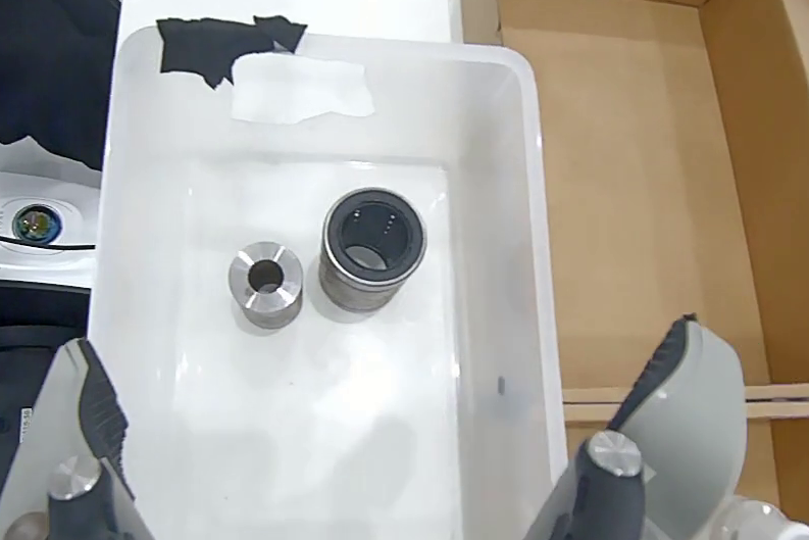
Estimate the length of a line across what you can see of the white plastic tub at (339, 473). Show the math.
Actual size ~ 19.1 cm
Edge pixels: (92, 324), (555, 342)
Apparent size = sqrt((555 - 92)**2 + (342 - 324)**2) = 463 px
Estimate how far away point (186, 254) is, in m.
0.29
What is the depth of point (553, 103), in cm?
34.4
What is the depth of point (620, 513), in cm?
7.6
